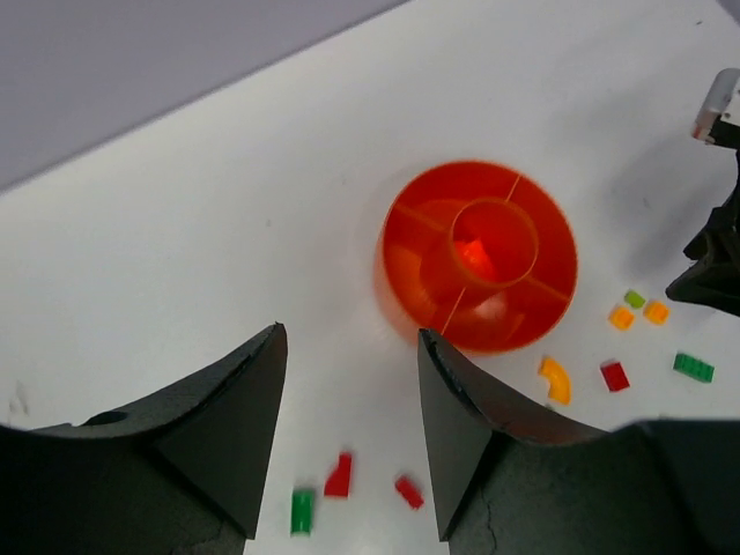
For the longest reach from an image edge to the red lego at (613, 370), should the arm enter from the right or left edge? Left
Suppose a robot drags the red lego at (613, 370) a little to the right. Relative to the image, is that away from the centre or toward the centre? Away from the centre
